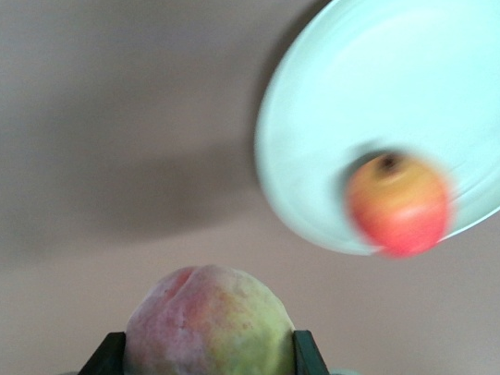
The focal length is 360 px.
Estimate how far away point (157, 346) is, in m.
0.13
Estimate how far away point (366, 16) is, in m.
0.23
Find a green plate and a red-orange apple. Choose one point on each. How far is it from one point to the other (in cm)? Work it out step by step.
Green plate: pixel (417, 73), depth: about 25.2 cm
Red-orange apple: pixel (398, 198), depth: about 25.7 cm
Offset across the image: about 8.9 cm
Depth offset = 25.7 - 25.2 = 0.5 cm
Total distance = sqrt(offset across the image^2 + depth offset^2) = sqrt(8.9^2 + 0.5^2) = 8.9 cm
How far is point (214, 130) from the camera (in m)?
0.28
